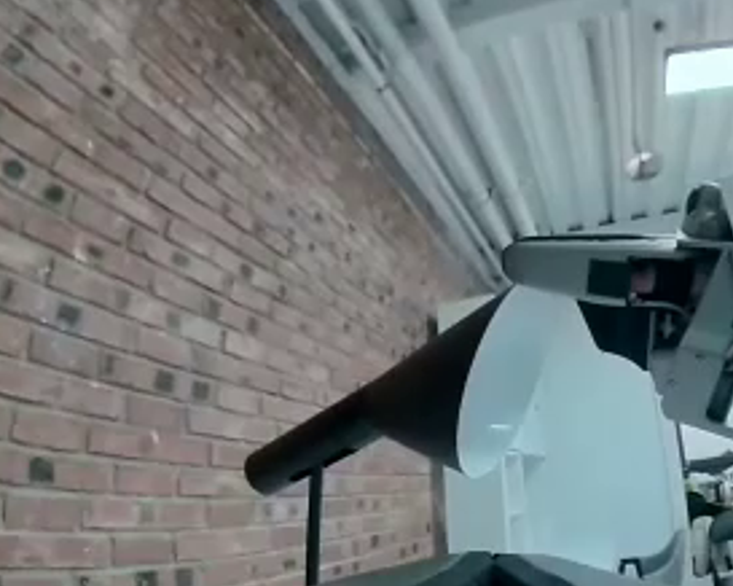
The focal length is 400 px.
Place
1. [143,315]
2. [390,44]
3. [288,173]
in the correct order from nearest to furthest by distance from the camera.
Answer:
[143,315]
[288,173]
[390,44]

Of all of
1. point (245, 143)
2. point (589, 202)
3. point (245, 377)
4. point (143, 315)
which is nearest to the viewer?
point (143, 315)

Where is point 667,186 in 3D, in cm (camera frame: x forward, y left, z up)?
(233.4, -203.7, 83.4)

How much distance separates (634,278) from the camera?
0.599 feet

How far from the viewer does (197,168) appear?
3.090 feet

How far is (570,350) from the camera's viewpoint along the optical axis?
8.365 ft

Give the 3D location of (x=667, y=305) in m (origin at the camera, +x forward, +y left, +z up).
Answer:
(0.175, -0.156, -0.002)

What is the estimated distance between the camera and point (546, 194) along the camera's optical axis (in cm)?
263.5

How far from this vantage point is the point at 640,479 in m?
1.889

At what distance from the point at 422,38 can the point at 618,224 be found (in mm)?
2114

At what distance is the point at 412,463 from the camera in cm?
142.3

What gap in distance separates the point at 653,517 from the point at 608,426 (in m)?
0.650

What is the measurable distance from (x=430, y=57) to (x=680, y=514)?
2.789 metres

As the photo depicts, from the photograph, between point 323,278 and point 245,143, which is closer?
point 245,143

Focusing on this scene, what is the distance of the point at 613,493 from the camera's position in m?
1.932

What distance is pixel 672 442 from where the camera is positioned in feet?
6.160

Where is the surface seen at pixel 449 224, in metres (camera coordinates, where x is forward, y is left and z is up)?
(2.360, -0.472, 0.409)

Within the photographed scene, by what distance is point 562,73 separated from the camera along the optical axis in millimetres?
1824

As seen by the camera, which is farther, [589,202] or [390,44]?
[589,202]

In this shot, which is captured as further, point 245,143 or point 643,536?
point 643,536

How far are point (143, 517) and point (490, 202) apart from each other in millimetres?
2063

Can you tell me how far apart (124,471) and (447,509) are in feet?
3.891

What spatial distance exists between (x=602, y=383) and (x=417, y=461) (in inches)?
63.72
